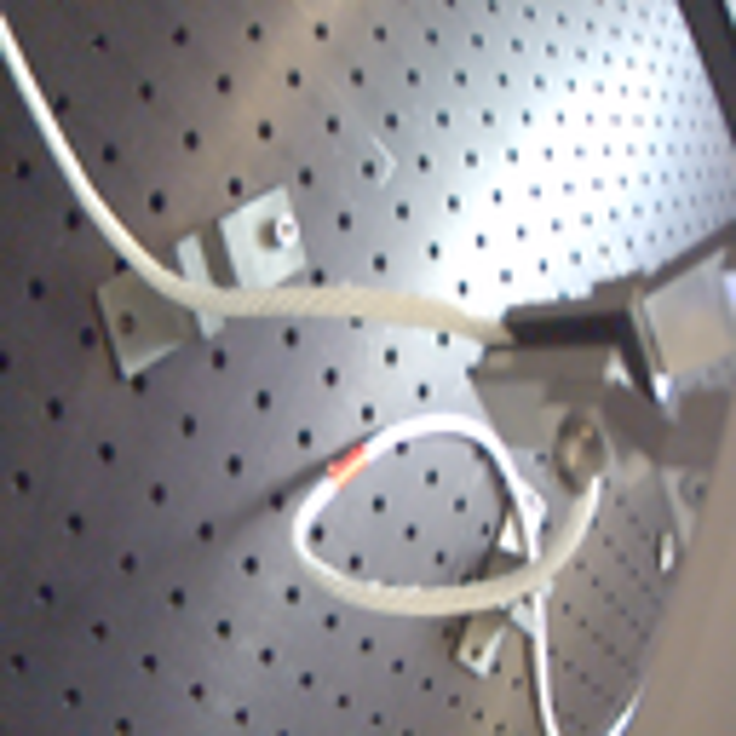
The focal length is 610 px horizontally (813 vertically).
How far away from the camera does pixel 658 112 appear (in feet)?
1.45

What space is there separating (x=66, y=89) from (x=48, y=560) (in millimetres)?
136

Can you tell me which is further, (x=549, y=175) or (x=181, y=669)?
(x=549, y=175)

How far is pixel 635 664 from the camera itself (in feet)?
1.49

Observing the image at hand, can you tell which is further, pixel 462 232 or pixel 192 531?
pixel 462 232

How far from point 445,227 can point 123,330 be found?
0.17m

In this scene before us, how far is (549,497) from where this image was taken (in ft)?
1.20

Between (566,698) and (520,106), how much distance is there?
304mm

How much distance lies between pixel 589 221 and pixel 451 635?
22.1 centimetres

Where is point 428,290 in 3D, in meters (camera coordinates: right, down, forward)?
(0.028, -0.031, 0.305)

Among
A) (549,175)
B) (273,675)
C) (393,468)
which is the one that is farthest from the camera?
(549,175)

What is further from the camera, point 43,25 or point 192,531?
point 192,531

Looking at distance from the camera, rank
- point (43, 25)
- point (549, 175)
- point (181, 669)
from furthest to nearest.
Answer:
point (549, 175) → point (181, 669) → point (43, 25)

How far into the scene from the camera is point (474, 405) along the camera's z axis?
326 mm

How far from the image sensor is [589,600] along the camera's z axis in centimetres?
40.2

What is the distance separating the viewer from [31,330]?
199 mm

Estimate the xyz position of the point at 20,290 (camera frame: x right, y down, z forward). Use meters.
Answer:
(-0.130, -0.023, 0.196)

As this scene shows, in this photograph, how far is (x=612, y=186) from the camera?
39.9 cm

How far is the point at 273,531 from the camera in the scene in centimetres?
26.0

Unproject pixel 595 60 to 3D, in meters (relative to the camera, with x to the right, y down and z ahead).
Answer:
(0.157, -0.166, 0.387)

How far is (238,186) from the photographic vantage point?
0.25 meters

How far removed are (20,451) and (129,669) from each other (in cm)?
8.0

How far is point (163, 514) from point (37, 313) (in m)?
0.08
